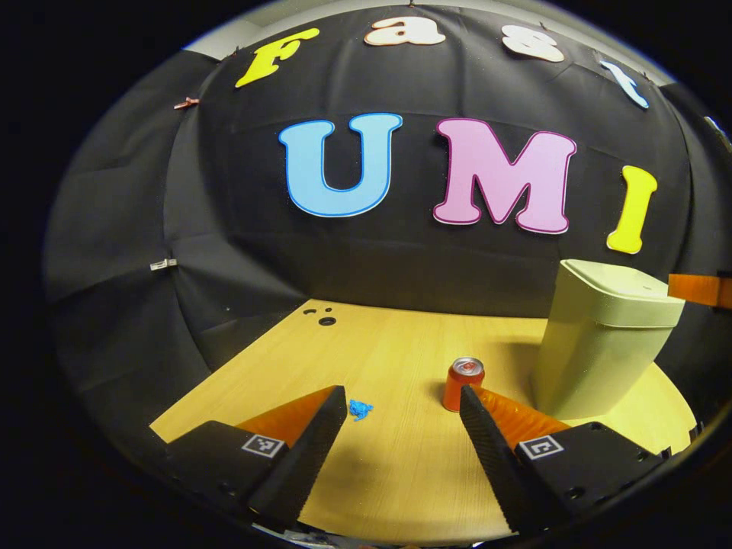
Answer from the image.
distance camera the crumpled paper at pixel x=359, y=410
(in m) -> 0.371
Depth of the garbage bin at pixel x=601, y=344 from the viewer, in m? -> 0.195
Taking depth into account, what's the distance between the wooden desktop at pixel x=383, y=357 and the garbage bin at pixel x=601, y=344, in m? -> 0.456
